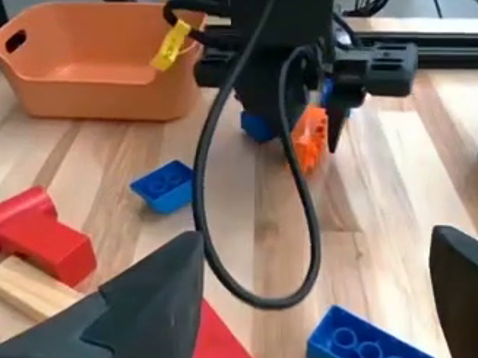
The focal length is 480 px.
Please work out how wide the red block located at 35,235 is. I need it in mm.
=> 31
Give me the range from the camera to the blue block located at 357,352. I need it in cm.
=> 26.5
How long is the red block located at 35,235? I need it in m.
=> 0.069
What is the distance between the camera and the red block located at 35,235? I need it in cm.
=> 32.1
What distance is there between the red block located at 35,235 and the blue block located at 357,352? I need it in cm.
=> 22.2
